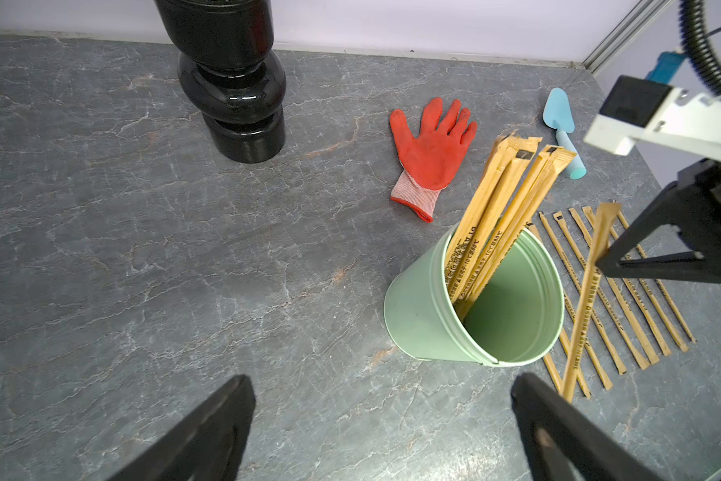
Does the mint-green cup fail to be nearer the lens than the red glove?
No
Scanning this photo from bottom to top, which of the mint-green cup or the red glove do you reach last?
The red glove
Treating the image as a 2D array with row 0 at the bottom, is the red glove in a lower-numbered row than the mint-green cup?
No
